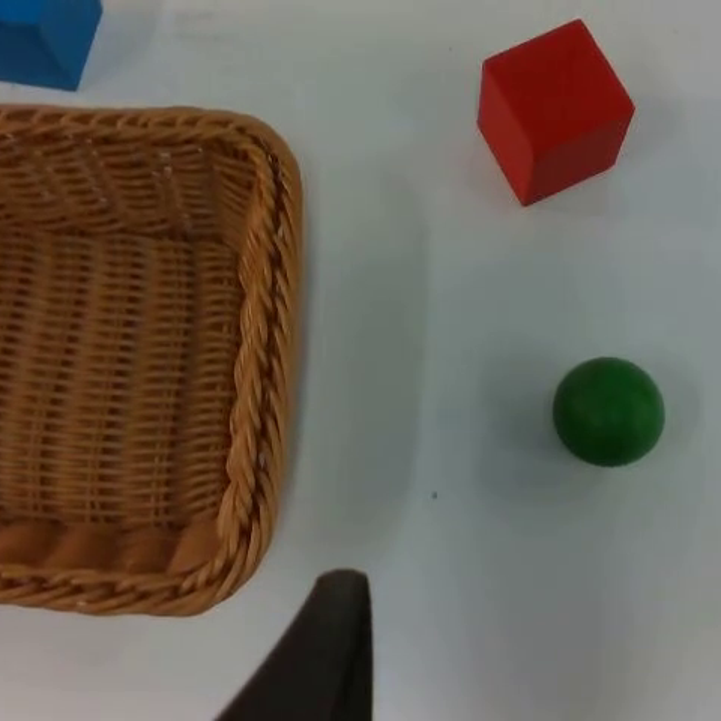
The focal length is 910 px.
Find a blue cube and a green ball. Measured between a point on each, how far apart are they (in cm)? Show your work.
Blue cube: at (21, 36), depth ≈ 41.2 cm
Green ball: at (609, 410), depth ≈ 35.2 cm
Offset across the image ≈ 29.9 cm
Depth offset = 41.2 - 35.2 = 6.0 cm
Total distance = √(offset across the image² + depth offset²) = √(29.9² + 6.0²) = 30.5 cm
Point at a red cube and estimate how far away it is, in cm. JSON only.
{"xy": [556, 110], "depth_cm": 38.2}
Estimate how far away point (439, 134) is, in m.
0.43
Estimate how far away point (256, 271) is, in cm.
35.0
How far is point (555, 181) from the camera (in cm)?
41.0
